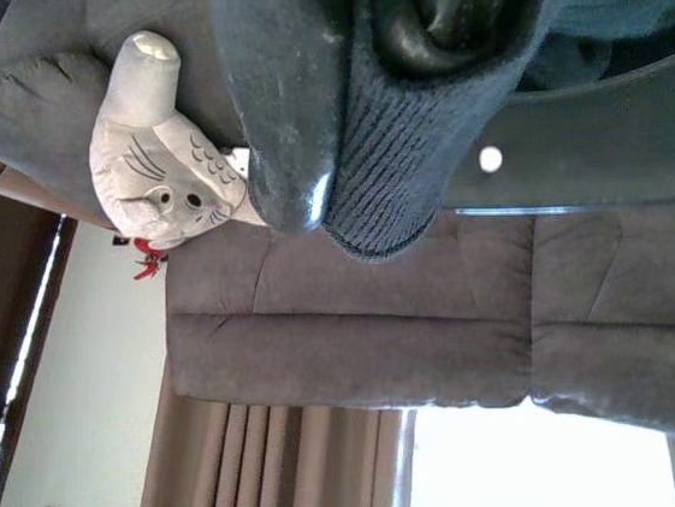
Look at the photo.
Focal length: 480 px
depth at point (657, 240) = 835 millimetres.
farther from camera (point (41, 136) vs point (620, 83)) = Point (41, 136).
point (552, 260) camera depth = 896 millimetres.
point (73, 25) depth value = 728 millimetres.
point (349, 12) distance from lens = 74 millimetres.
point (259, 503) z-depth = 1135 millimetres.
